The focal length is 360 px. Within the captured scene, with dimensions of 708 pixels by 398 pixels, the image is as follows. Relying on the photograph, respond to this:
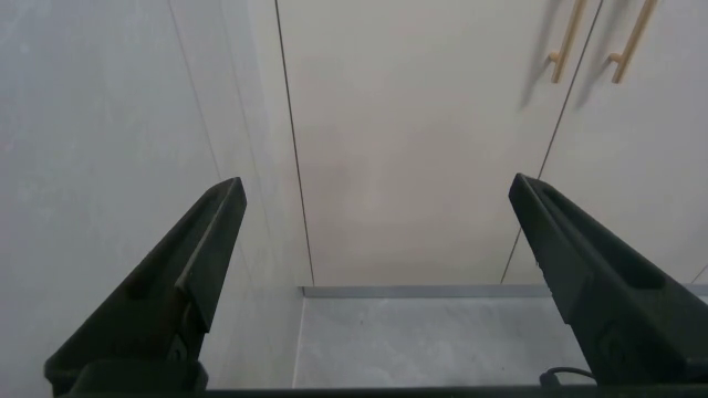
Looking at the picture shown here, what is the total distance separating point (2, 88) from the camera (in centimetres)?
13.4

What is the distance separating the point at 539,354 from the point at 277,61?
772 millimetres

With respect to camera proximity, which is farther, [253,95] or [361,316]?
[361,316]

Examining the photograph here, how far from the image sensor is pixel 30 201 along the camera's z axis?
0.145 meters

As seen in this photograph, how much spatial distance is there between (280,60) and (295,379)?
0.584 m

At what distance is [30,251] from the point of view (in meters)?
0.146

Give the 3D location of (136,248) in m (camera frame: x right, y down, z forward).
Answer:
(-0.130, 0.027, 0.213)

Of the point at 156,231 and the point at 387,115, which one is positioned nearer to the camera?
the point at 156,231

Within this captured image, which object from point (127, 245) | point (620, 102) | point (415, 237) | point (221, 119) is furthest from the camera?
point (415, 237)

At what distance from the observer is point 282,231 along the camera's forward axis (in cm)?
63.1

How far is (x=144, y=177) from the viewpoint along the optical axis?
220 millimetres

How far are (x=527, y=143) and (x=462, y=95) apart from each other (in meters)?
0.129

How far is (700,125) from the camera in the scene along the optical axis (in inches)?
19.51

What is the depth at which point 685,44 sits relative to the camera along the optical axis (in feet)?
1.412

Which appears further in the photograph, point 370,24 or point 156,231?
point 370,24

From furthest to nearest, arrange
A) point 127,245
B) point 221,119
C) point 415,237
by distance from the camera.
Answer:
point 415,237
point 221,119
point 127,245

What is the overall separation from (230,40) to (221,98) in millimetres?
73

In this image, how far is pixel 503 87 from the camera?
0.466m

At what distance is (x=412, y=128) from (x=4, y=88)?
0.445 m

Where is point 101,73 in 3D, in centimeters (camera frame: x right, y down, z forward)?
(-12.9, -6.6, 18.2)

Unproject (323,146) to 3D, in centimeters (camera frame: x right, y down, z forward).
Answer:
(-4.6, -8.6, 54.6)

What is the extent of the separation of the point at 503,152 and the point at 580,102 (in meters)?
0.115

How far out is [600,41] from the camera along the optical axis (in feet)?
1.393
